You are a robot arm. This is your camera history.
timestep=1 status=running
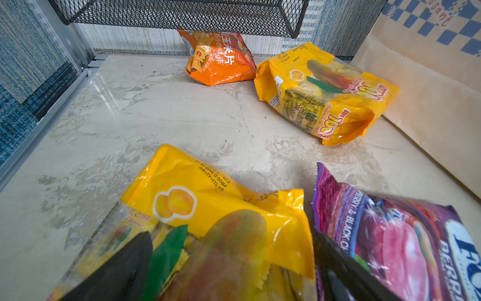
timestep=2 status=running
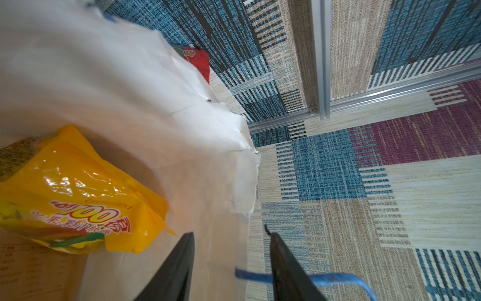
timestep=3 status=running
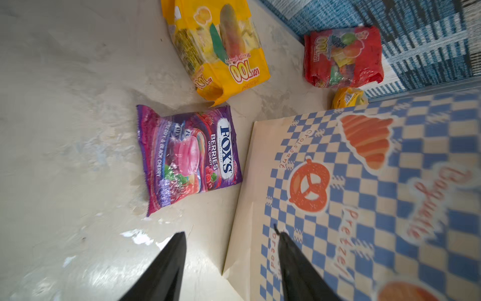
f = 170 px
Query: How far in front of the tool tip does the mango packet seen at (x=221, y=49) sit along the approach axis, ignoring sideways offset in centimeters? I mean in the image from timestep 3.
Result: 22.9
